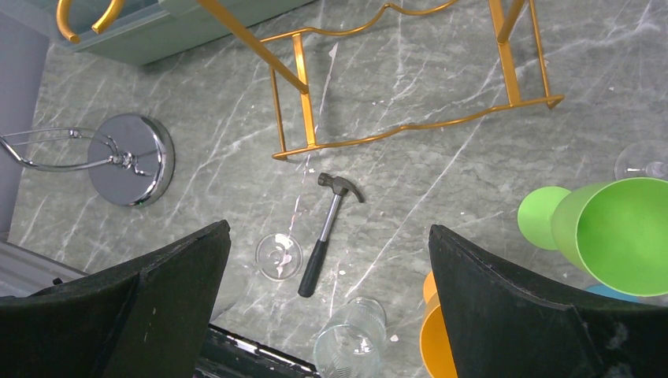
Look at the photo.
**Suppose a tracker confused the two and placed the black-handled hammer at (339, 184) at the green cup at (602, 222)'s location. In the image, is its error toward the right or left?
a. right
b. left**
a

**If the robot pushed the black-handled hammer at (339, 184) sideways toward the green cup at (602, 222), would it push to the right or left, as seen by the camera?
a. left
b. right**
b

